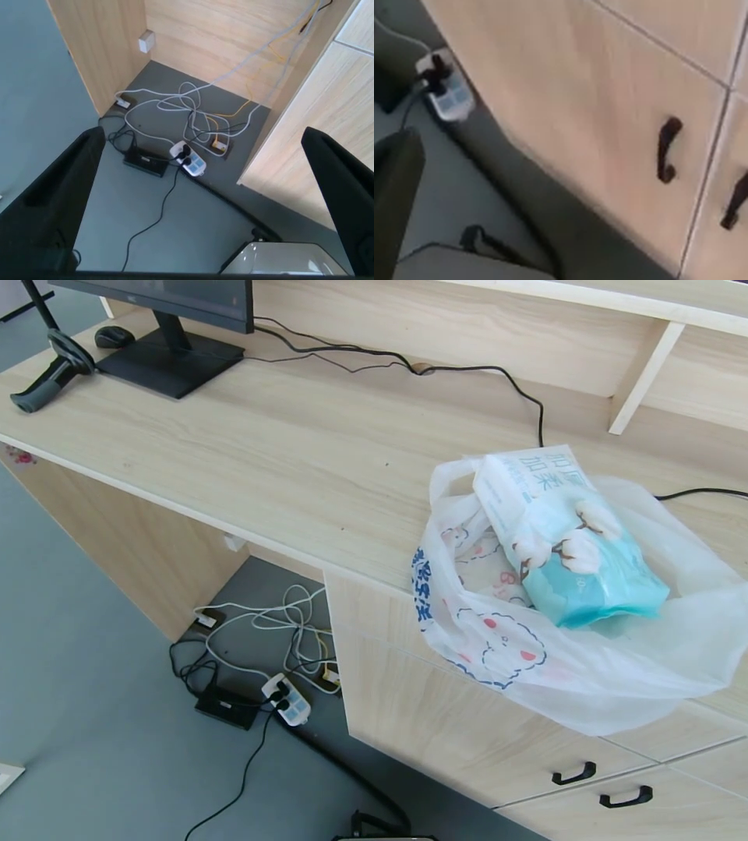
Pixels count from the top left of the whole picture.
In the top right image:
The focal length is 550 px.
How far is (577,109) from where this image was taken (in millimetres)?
610

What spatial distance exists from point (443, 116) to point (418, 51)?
0.624 feet

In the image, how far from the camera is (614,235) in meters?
1.100

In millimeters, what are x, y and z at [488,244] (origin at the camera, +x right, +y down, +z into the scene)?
(-147, 214, 1141)

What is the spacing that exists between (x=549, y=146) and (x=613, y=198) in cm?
13.3

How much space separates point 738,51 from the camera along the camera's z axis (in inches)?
11.22

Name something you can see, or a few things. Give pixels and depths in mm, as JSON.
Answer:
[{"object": "cabinet doors", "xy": [617, 32], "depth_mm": 382}]

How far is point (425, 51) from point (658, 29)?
3.501ft

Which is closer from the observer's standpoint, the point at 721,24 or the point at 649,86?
the point at 721,24

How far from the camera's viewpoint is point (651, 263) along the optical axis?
1.066m

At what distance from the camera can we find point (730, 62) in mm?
300

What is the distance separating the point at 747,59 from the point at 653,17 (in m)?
0.065

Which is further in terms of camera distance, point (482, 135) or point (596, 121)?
point (482, 135)

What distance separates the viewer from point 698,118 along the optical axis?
1.292ft

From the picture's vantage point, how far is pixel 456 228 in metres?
1.168

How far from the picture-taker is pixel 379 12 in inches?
54.48

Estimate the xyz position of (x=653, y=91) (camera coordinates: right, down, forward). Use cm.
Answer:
(7.0, -3.6, 41.7)
